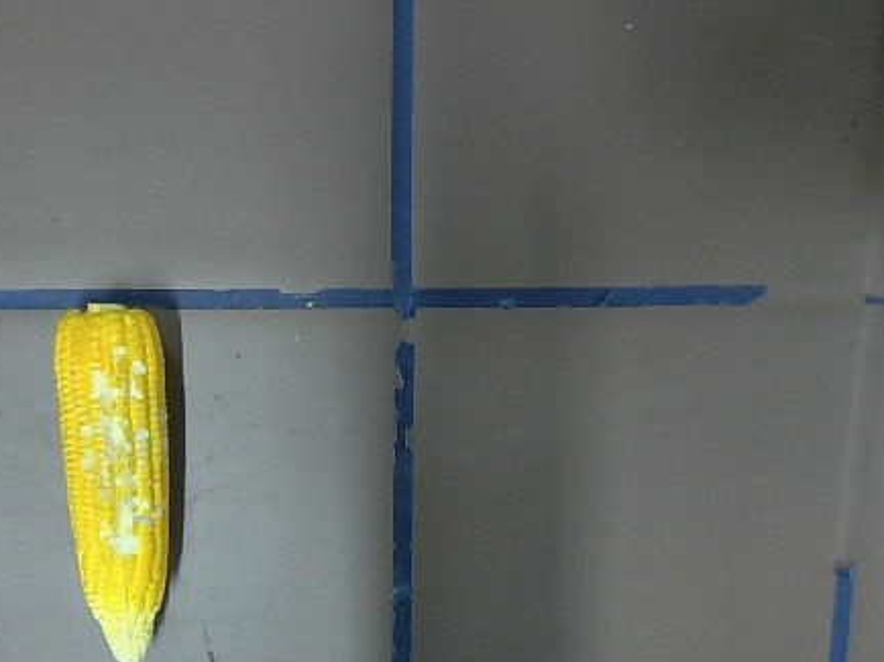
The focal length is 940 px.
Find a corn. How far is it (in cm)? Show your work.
Pixel: (108, 361)
Endpoints: (67, 490), (168, 481)
Apparent span = √((168 − 67)² + (490 − 481)²) = 101 px
Physical span ≈ 4.8 cm
Distance from the camera = focal length × physical span ÷ apparent span = 940 × 4.8 ÷ 101 = 44.7 cm
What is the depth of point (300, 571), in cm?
50.3
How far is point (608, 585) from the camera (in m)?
0.507
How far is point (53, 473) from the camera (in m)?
0.492
